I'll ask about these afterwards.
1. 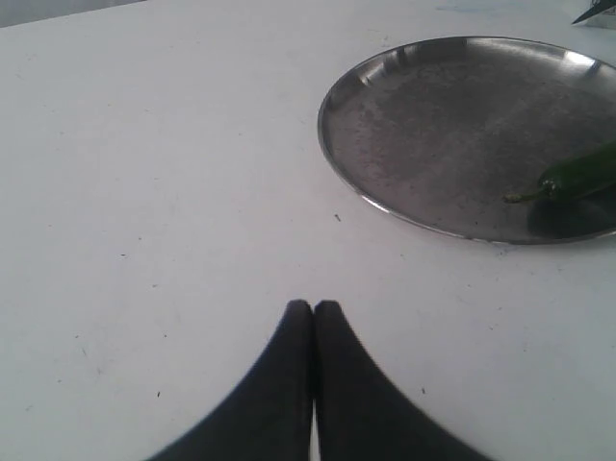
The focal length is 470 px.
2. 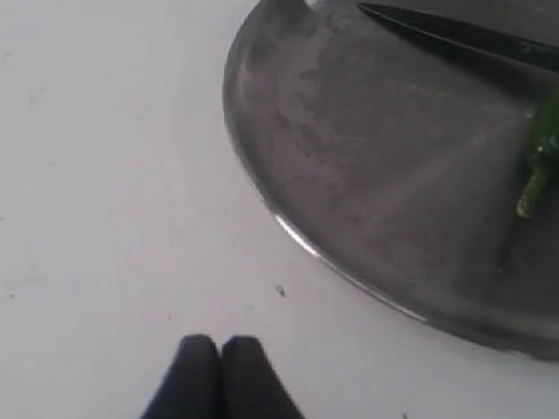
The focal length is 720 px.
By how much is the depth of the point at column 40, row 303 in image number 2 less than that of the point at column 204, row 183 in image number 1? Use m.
0.09 m
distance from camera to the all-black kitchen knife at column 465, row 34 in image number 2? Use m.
0.35 m
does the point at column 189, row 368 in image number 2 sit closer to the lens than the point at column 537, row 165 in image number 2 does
yep
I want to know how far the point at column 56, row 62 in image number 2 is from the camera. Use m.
0.32 m
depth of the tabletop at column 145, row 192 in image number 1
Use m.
0.34 m
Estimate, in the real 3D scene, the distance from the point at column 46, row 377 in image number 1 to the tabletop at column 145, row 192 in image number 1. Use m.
0.14 m
